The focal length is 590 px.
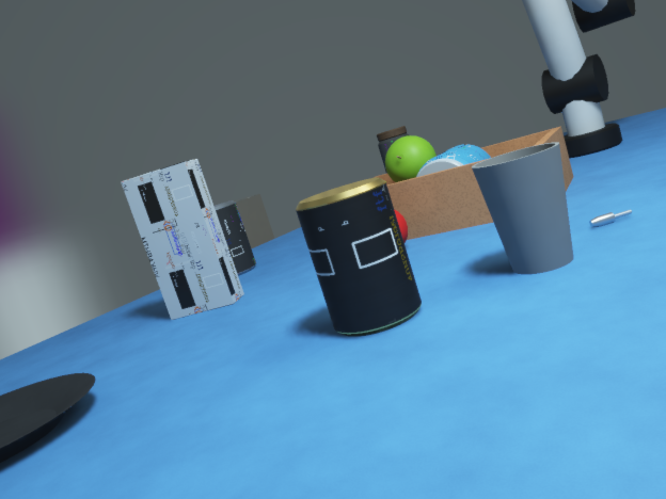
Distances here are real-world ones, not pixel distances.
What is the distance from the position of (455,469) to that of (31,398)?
0.428 m

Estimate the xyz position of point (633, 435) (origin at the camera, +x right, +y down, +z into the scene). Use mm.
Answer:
(120, 74, 233)

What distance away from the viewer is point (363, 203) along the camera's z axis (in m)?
0.428

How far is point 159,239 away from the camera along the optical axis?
70.6cm

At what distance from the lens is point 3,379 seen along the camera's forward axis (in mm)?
701

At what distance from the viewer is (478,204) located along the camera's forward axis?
27.66 inches

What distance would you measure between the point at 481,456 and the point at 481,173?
26.0cm

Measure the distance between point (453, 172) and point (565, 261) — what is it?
268 millimetres

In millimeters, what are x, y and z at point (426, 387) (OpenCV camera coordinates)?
(53, 78, 332)

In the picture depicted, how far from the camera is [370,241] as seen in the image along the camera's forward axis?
43.2 cm

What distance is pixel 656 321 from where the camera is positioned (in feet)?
1.052

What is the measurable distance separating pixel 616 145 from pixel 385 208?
72.6 centimetres

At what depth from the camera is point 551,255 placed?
1.498ft

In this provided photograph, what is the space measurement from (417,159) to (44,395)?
0.549 m

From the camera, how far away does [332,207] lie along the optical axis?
426 millimetres

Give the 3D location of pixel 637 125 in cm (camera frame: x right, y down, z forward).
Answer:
(62.4, -25.4, 117.8)

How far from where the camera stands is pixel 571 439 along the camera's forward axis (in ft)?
0.798

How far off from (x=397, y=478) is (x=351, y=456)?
0.035 metres
